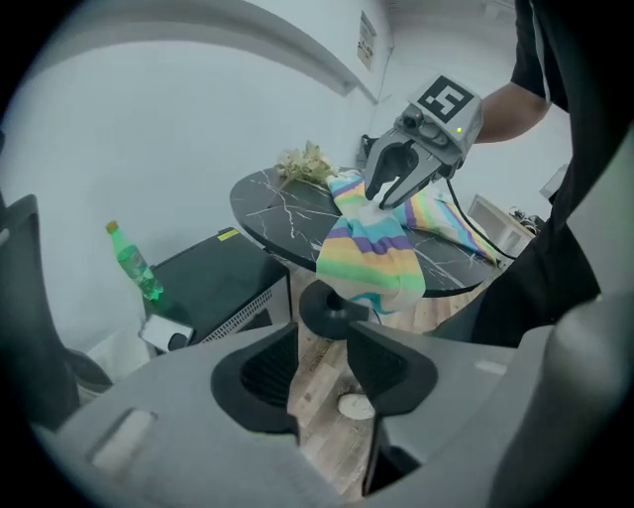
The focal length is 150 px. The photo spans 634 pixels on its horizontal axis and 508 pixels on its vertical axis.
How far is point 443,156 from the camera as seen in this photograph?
138 millimetres

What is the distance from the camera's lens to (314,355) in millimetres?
669

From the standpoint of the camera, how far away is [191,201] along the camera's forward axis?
1.760ft

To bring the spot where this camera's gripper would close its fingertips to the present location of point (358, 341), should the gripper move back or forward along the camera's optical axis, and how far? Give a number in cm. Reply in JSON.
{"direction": "back", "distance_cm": 2.8}

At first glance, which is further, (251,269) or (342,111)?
(342,111)

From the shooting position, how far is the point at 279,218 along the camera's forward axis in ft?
0.761

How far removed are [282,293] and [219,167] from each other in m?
0.649

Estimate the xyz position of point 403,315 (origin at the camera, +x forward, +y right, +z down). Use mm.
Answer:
(924, 586, 462)

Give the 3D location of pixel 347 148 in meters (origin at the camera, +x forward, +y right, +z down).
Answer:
(1.450, 0.297, -1.103)

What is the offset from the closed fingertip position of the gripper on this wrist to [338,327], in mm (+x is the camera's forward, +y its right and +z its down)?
(664, 93, 385)

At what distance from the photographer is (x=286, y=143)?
2.817ft

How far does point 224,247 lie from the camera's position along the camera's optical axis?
1.655 ft

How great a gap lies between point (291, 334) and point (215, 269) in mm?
461

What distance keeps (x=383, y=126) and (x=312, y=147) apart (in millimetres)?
1917

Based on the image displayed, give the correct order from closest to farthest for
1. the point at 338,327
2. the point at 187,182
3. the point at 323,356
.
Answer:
the point at 187,182 → the point at 323,356 → the point at 338,327

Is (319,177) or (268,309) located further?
(268,309)

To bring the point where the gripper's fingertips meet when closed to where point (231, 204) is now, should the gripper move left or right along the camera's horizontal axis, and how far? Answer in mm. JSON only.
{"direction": "left", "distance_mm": 179}

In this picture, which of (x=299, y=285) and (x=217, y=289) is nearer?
(x=217, y=289)

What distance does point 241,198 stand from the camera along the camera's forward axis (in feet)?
0.931

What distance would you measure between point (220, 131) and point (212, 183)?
0.244 meters

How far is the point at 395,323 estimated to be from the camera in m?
0.870

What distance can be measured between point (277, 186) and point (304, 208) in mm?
158

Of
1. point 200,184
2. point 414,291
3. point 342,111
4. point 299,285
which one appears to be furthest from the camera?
point 342,111

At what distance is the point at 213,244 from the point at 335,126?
1416mm

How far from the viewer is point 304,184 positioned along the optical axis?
15.89 inches

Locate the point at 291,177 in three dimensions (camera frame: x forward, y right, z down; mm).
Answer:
(375, -75, -192)

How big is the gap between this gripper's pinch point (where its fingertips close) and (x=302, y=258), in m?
0.077
